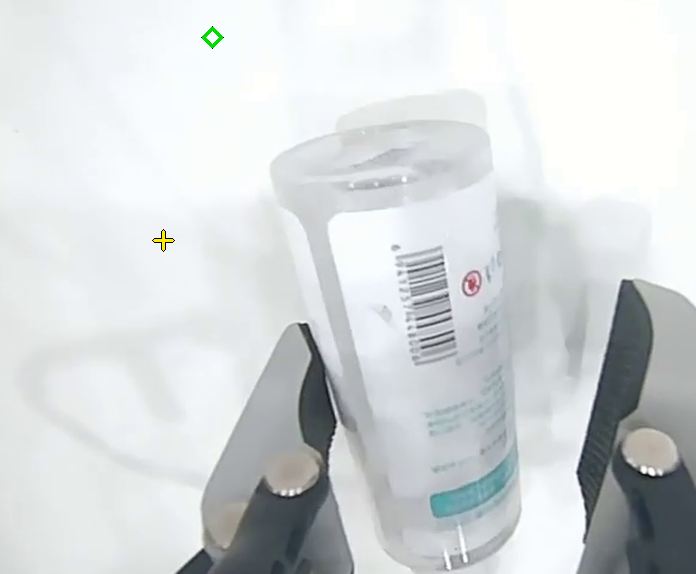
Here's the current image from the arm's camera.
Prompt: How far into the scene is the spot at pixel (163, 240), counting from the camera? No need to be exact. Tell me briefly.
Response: It's 151 mm away.

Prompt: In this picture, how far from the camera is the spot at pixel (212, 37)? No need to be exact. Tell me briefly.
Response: Around 123 mm.

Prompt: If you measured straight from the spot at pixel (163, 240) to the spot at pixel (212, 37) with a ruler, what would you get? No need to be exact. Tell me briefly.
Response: About 51 mm, straight-line.

